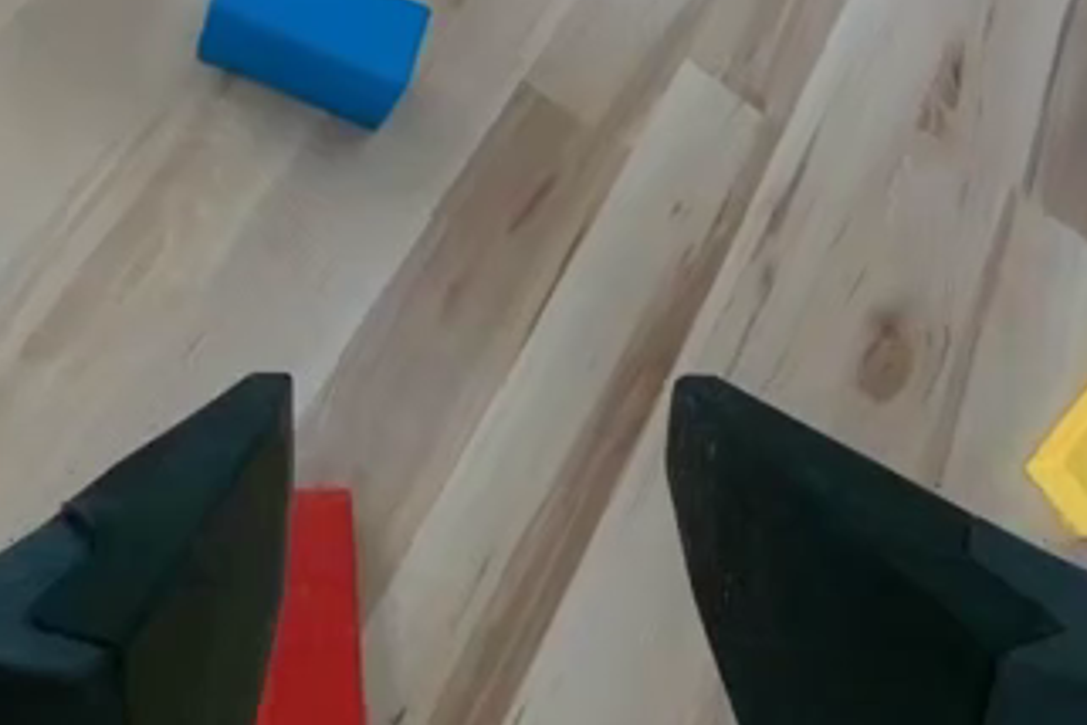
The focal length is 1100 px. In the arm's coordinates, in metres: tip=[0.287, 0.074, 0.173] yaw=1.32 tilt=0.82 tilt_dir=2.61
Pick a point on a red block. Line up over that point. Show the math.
Red block: at (309, 658)
Where the gripper would land: (228, 622)
Error right in the image ~ 0.018 m
Error up in the image ~ -0.010 m
Image right, in the arm's axes = (cos(yaw), sin(yaw)) = (cos(1.32), sin(1.32)) = (0.248, 0.969)
Image up, in the arm's axes = (-sin(yaw), cos(yaw)) = (-0.969, 0.248)
Move = error right * image right + error up * image up = 0.018 * (0.248, 0.969) + (-0.010) * (-0.969, 0.248) = (0.014, 0.015) m
New position = tip + move = (0.287, 0.074) + (0.014, 0.015) = (0.301, 0.089) m
Distance to move = sqrt(0.014**2 + 0.015**2) = 0.021 m
Lined up to begin with (within 0.02 m)? 0.021 >= 0.02, so no
